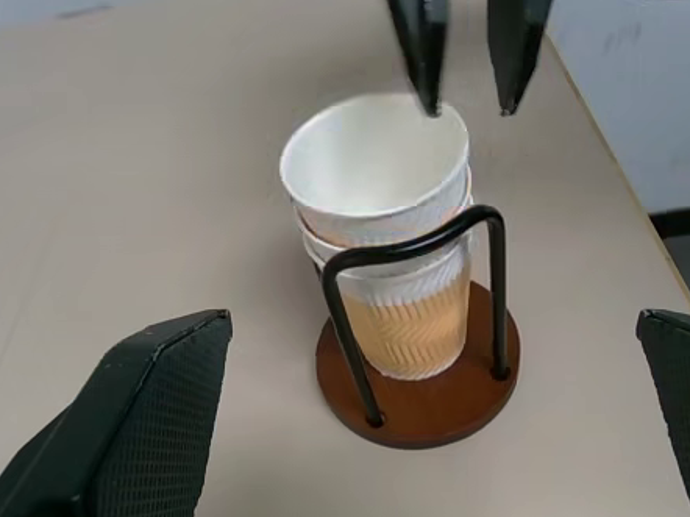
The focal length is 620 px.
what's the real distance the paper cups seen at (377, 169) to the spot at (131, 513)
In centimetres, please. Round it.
21cm

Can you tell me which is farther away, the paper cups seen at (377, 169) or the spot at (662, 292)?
the spot at (662, 292)

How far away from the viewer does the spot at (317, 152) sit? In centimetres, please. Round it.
26cm

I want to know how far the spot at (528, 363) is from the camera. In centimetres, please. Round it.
30cm

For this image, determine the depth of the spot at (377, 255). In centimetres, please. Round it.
22cm

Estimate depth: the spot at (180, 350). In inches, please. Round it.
3in

